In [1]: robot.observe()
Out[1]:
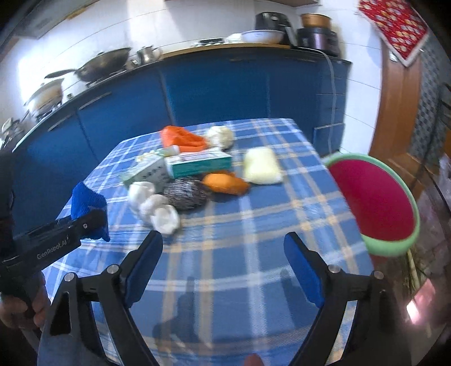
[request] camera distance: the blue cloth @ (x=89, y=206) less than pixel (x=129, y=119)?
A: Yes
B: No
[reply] A
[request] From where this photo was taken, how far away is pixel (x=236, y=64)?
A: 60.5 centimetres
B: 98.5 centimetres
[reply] A
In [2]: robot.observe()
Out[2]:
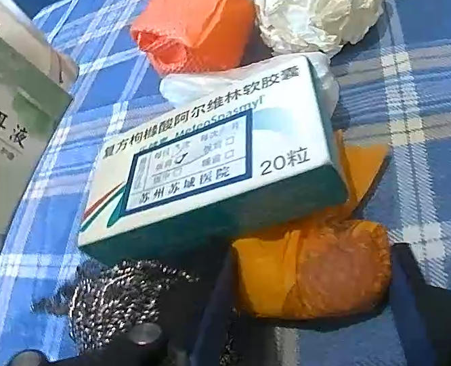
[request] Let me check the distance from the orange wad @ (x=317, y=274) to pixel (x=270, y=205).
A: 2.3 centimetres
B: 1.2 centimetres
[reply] A
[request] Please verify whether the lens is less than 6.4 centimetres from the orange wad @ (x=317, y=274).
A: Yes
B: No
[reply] B
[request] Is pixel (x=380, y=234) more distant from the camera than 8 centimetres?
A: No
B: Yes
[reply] B
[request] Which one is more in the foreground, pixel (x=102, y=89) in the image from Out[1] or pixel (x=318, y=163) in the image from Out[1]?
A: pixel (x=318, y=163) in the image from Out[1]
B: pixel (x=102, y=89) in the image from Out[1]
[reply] A
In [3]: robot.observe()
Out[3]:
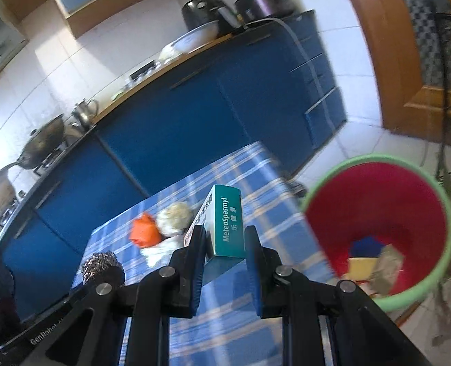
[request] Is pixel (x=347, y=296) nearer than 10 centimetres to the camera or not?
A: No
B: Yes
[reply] B
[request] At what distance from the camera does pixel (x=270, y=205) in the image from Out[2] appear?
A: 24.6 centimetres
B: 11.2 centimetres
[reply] B
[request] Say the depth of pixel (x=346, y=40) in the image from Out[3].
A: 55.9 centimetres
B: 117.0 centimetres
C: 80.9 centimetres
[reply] C
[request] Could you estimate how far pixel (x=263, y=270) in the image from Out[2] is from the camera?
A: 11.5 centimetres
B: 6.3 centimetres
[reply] A
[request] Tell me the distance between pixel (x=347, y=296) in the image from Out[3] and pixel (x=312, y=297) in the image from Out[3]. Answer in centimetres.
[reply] 1.4 centimetres
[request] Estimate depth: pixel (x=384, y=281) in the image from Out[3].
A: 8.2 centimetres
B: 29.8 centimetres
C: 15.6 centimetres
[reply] B
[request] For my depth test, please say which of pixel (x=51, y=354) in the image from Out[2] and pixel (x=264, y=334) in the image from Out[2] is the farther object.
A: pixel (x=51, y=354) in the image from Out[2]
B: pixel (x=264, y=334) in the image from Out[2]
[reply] A
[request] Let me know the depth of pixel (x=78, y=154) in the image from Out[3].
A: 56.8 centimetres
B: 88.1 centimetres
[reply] A
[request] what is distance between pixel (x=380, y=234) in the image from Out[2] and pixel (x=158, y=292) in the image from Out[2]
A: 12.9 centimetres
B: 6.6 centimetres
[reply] B
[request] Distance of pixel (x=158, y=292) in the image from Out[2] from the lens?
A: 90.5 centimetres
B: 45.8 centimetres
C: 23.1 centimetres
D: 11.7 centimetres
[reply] D
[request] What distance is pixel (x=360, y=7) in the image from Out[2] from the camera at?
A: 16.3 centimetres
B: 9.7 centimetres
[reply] A
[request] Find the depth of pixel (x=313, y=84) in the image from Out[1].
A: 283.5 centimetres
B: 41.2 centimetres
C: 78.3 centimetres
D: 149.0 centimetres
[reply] C
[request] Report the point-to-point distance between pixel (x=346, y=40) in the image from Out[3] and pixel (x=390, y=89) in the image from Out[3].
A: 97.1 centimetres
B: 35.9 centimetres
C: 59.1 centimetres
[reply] B
